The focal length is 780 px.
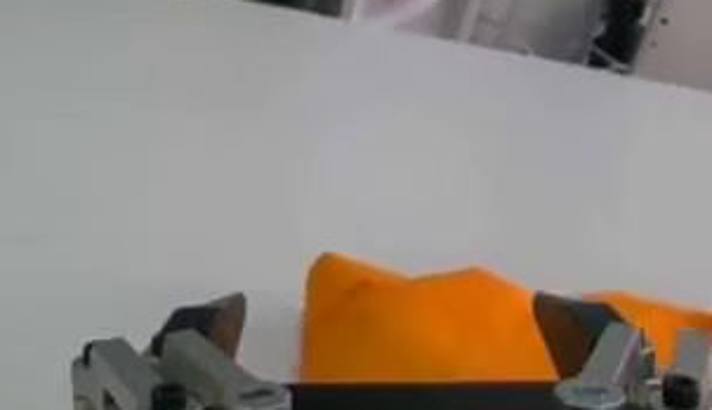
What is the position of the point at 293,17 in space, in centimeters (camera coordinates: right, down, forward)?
(-5.1, -15.2, 61.9)

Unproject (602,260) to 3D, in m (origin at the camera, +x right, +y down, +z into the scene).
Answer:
(0.132, 0.029, 0.417)

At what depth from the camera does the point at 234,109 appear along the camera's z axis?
463 millimetres

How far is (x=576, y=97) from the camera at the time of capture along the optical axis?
0.62 metres

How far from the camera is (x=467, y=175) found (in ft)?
1.52

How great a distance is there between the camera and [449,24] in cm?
166.4

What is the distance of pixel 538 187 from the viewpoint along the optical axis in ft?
1.55

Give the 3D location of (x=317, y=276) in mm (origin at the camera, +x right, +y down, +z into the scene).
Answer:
(-16, 29, 322)

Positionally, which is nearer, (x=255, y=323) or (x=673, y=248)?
(x=255, y=323)

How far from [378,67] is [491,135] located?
0.11 m

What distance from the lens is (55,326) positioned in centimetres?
28.7

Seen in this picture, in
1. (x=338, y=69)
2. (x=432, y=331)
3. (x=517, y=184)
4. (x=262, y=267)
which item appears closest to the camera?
(x=432, y=331)

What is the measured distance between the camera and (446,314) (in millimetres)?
316

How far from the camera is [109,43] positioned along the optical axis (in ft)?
1.64

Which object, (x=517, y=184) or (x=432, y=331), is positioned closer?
(x=432, y=331)

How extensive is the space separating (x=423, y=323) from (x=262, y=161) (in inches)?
5.96

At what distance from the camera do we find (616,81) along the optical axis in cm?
68.1

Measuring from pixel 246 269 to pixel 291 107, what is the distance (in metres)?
0.17

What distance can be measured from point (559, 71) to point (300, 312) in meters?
0.43

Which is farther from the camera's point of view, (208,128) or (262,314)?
(208,128)

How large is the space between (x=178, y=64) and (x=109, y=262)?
0.21m

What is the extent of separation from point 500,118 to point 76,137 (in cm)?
29.1

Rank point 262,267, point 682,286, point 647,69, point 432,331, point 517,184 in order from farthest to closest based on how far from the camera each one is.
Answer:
point 647,69, point 517,184, point 682,286, point 262,267, point 432,331
